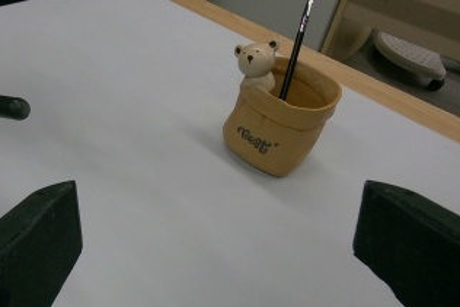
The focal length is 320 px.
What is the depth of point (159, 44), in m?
0.43
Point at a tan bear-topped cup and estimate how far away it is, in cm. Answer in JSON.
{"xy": [274, 127], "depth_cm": 24.8}
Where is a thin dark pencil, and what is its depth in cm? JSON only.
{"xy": [299, 38], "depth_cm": 26.5}
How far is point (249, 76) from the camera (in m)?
0.24
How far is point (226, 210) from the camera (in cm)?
25.8
